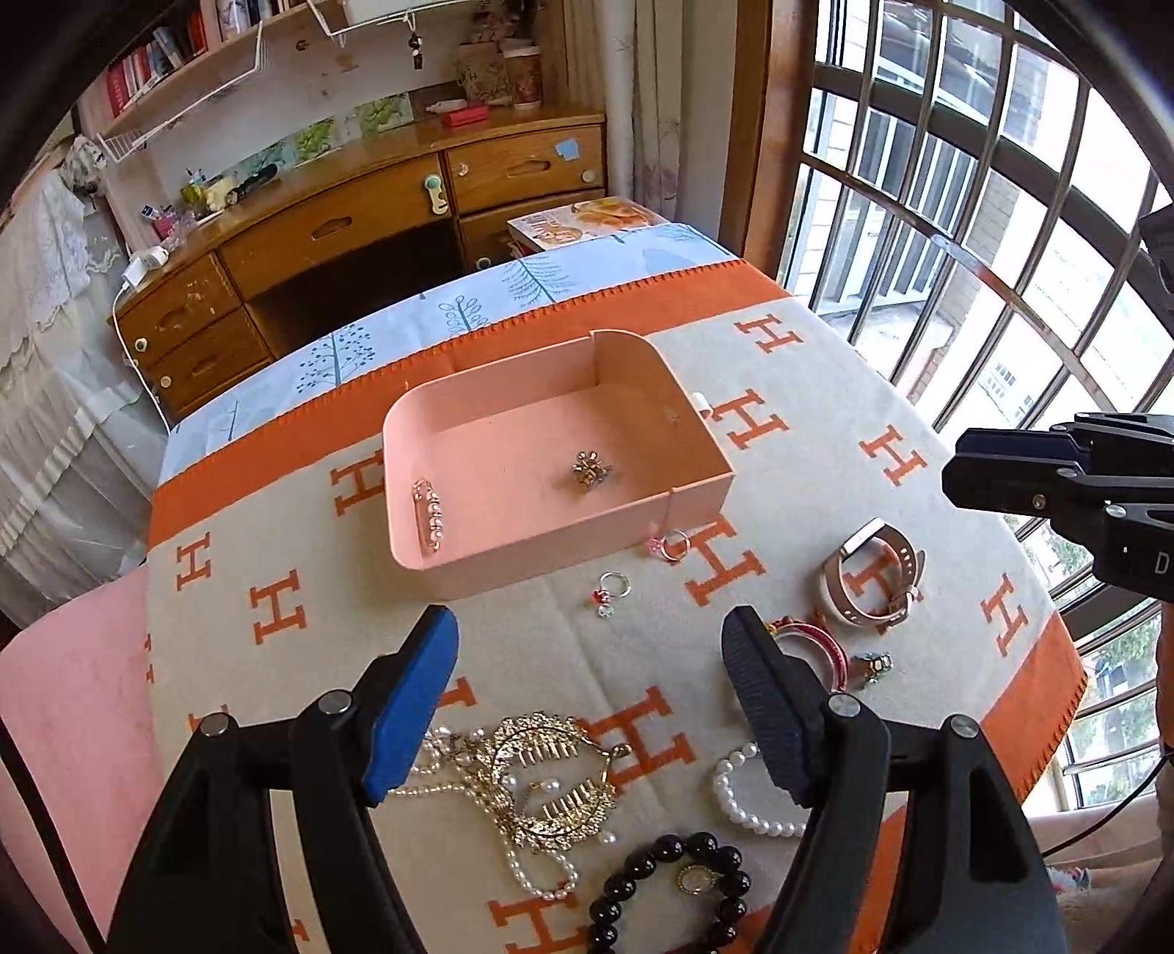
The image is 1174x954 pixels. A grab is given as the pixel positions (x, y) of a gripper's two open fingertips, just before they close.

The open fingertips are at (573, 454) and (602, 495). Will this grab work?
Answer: Yes

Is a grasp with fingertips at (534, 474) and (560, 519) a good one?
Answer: No

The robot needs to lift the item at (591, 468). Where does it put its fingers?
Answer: [[572, 448], [607, 500]]

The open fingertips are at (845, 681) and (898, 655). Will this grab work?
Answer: Yes

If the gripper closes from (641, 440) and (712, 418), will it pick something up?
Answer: Yes

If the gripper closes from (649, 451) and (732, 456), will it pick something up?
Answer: Yes

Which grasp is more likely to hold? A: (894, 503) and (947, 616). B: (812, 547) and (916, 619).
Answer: B

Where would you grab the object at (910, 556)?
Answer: [[836, 529], [909, 636]]

